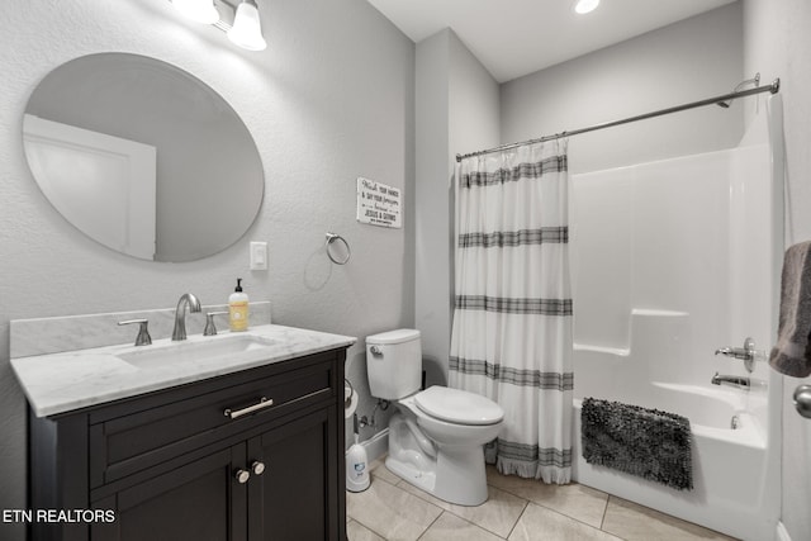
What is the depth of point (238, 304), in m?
1.261
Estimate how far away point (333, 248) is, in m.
1.706
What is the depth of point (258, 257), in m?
1.398
